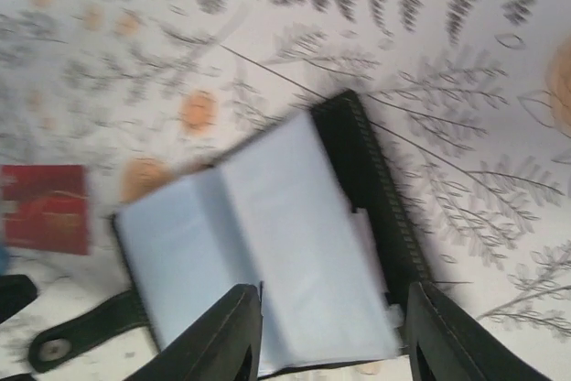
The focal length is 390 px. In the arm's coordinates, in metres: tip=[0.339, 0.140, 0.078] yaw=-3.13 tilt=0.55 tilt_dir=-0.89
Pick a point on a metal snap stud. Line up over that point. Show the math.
Metal snap stud: pixel (56, 348)
Spot straight below the gripper: (399, 247)
Error right in the image ≈ -0.160 m
Error up in the image ≈ -0.055 m
Image right, in the arm's axes = (cos(yaw), sin(yaw)) = (cos(-3.13), sin(-3.13)) = (-1.000, -0.012)
Image up, in the arm's axes = (-sin(yaw), cos(yaw)) = (0.012, -1.000)
Move = error right × image right + error up × image up = -0.160 × (-1.000, -0.012) + (-0.055) × (0.012, -1.000) = (0.159, 0.057) m
New position = tip + move = (0.339, 0.140) + (0.159, 0.057) = (0.498, 0.197) m
Distance to move = √(0.159² + 0.057²) = 0.169 m
Lined up already (within 0.02 m)? 0.169 ≥ 0.02, so no
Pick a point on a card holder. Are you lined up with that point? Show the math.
Card holder: pixel (339, 114)
Spot straight below the gripper: (399, 247)
Error right in the image ≈ -0.024 m
Error up in the image ≈ 0.053 m
Image right, in the arm's axes = (cos(yaw), sin(yaw)) = (cos(-3.13), sin(-3.13)) = (-1.000, -0.012)
Image up, in the arm's axes = (-sin(yaw), cos(yaw)) = (0.012, -1.000)
Move = error right × image right + error up × image up = -0.024 × (-1.000, -0.012) + 0.053 × (0.012, -1.000) = (0.025, -0.053) m
New position = tip + move = (0.339, 0.140) + (0.025, -0.053) = (0.364, 0.087) m
Distance to move = √(0.025² + (-0.053)²) = 0.059 m
Lined up (within 0.02 m)? 0.059 ≥ 0.02, so no
